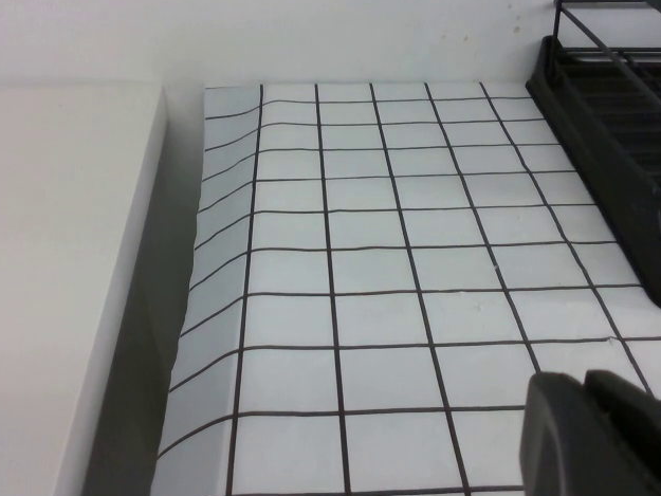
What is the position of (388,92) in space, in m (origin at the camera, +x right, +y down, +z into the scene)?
(0.053, -0.143, 0.594)

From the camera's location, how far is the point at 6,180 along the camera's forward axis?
1.562ft

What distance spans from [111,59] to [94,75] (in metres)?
0.024

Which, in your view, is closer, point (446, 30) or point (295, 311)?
point (295, 311)

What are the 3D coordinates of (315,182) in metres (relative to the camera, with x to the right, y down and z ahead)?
(-0.011, -0.048, 0.473)

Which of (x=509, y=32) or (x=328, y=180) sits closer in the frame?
(x=328, y=180)

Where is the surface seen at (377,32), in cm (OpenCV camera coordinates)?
(4.1, -19.3, 57.9)

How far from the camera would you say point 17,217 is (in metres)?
0.439

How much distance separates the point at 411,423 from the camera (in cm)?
30.5

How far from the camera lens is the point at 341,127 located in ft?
1.772

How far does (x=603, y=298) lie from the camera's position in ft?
1.226

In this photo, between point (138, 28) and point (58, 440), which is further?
point (138, 28)

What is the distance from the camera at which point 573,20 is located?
0.549m

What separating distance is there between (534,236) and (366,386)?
17.0 centimetres

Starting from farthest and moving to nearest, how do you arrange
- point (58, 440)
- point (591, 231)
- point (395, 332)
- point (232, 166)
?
point (232, 166) > point (591, 231) > point (395, 332) > point (58, 440)

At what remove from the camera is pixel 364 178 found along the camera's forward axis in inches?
18.78

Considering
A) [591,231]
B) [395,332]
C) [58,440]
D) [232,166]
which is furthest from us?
[232,166]

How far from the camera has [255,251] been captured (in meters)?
0.409

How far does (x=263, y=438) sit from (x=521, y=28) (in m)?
0.447

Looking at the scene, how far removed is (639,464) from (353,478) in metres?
0.218

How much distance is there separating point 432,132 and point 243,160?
157 millimetres

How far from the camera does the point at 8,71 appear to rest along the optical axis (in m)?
0.594

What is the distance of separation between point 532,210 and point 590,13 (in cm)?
24.7
